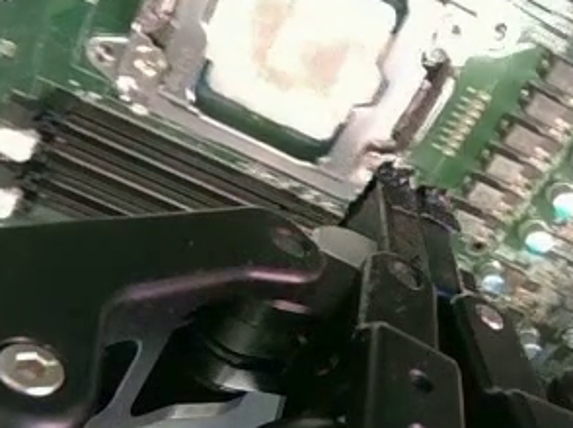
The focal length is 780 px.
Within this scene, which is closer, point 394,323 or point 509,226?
point 394,323

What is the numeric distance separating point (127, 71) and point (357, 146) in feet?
0.221

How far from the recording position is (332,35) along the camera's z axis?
8.10 inches

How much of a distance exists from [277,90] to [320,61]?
0.014m

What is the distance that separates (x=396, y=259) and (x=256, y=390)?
0.103 ft

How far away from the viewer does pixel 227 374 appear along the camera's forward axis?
0.107 m

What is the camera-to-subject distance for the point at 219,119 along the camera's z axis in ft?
0.738

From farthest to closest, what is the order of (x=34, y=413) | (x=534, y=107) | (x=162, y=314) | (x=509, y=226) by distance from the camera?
(x=509, y=226) → (x=534, y=107) → (x=162, y=314) → (x=34, y=413)

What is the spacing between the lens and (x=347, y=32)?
0.673ft

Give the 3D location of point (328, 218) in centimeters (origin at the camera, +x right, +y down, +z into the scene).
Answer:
(1.3, 0.2, 24.1)

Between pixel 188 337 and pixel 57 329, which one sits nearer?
pixel 57 329

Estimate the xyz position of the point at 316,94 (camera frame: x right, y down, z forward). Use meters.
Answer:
(0.009, -0.033, 0.214)

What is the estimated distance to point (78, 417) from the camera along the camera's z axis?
0.069 metres

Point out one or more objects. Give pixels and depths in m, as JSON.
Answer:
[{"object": "cpu cover", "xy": [398, 92], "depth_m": 0.214}]

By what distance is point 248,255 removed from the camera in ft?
0.338

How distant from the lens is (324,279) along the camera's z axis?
11.6cm

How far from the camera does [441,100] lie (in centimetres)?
21.7

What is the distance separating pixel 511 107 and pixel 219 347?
14.4 centimetres
